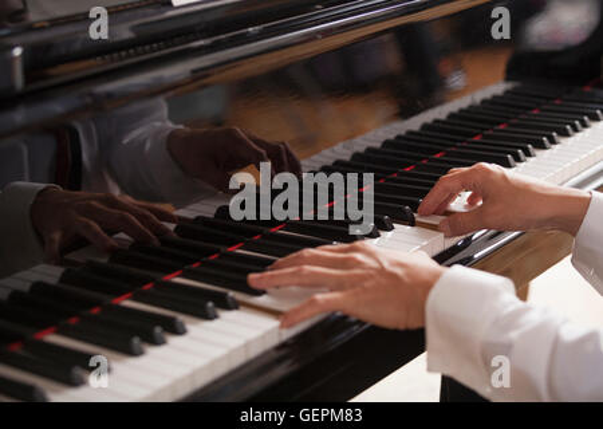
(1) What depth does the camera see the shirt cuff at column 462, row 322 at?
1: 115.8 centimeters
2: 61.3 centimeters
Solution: 1
